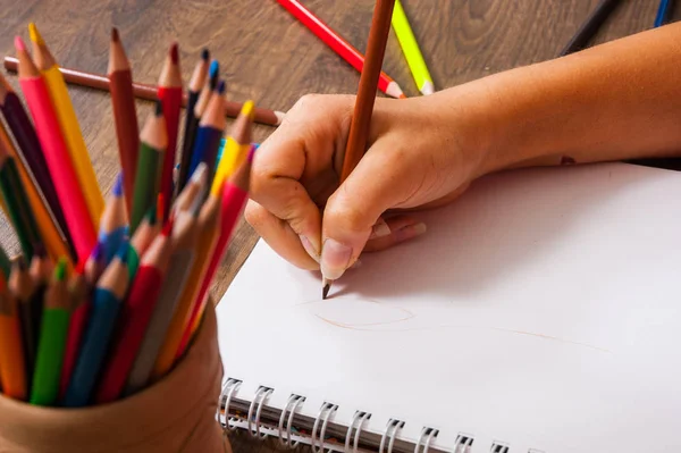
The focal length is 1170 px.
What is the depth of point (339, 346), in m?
0.488
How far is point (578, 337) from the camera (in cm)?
48.6
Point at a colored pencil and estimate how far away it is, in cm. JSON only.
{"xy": [56, 152], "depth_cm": 32.8}
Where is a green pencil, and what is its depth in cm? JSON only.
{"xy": [51, 340], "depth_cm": 29.3}
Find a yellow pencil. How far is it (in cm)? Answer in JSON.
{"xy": [69, 125], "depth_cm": 33.0}
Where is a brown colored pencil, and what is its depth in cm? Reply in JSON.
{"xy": [124, 112], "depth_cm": 32.5}
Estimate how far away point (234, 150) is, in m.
0.313
